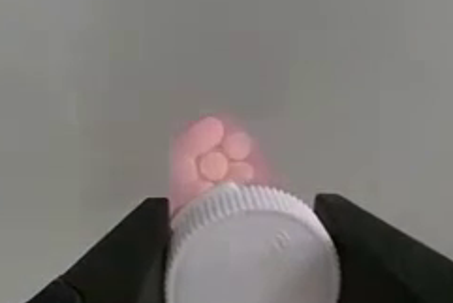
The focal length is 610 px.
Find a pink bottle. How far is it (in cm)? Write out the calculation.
Location: (252, 268)
Opposite edges: (171, 239), (329, 239)
Size in pixels = 329 - 171 = 158 px
True size ≈ 2.3 cm
Distance = focal length × true size / size in pixels = 610 × 2.3 / 158 = 8.9 cm
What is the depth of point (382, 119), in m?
0.164
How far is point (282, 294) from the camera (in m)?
0.092
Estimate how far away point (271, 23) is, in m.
0.157
